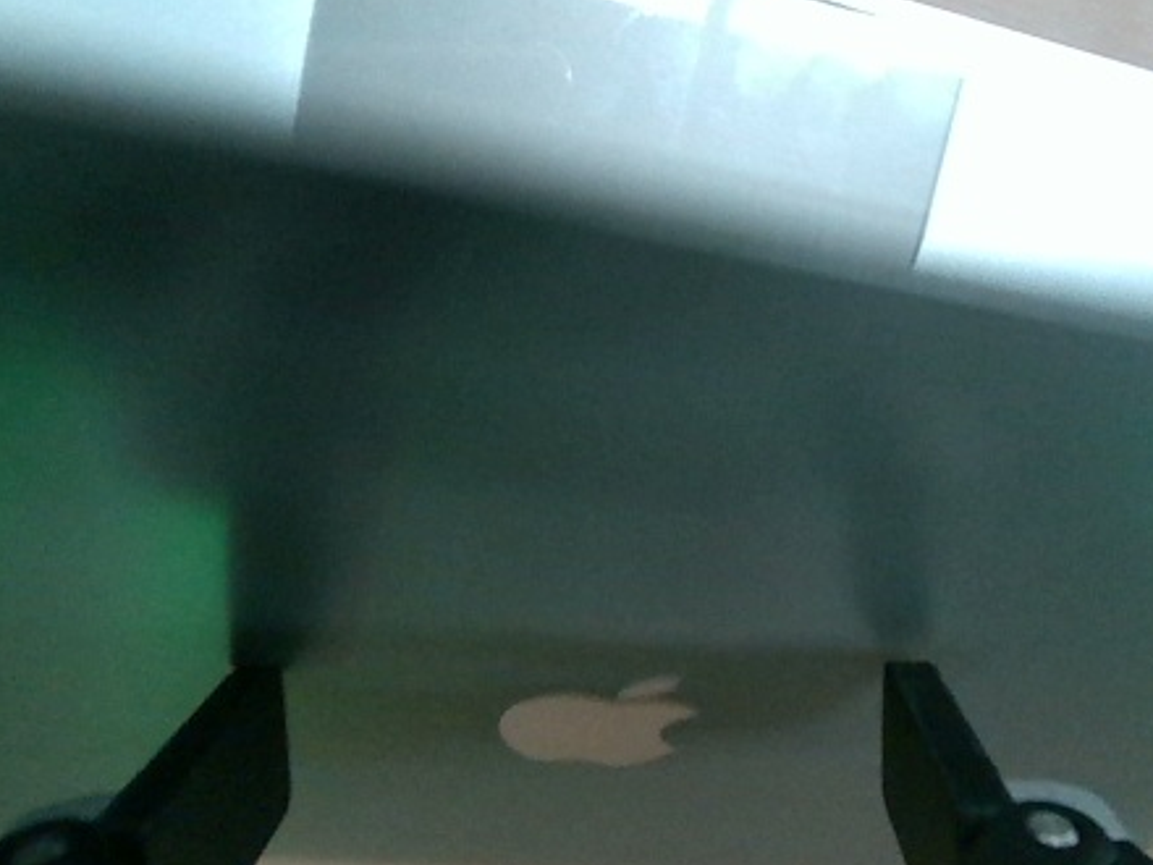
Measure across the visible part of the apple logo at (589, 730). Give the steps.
Physical size ≈ 3.3 cm
Endpoints: (503, 744), (695, 714)
Apparent size = √((695 - 503)² + (744 - 714)²) = 194 px
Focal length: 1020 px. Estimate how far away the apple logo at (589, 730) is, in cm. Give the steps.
Distance from the camera = focal length · physical size / apparent size = 1020 · 3.3 / 194 = 17.4 cm
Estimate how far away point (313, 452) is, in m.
0.104
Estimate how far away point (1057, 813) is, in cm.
10.5
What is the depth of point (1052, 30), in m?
0.223
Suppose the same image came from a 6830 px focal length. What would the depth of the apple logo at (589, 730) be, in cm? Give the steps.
Distance from the camera = focal length · physical size / apparent size = 6830 · 3.3 / 194 = 116.2 cm
